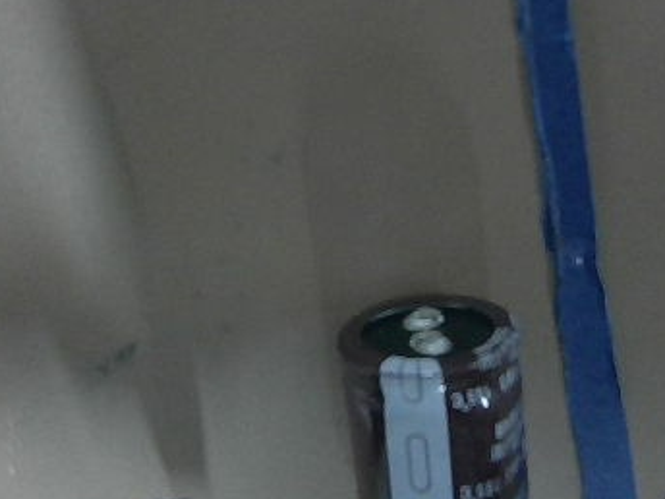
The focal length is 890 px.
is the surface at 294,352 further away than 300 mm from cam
nope
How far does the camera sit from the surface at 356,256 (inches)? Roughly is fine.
6 in
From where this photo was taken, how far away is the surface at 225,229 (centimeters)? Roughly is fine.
16 cm
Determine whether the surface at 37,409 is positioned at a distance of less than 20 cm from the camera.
yep
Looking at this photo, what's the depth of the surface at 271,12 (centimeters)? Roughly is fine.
15 cm
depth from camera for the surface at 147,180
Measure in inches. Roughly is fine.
6 in
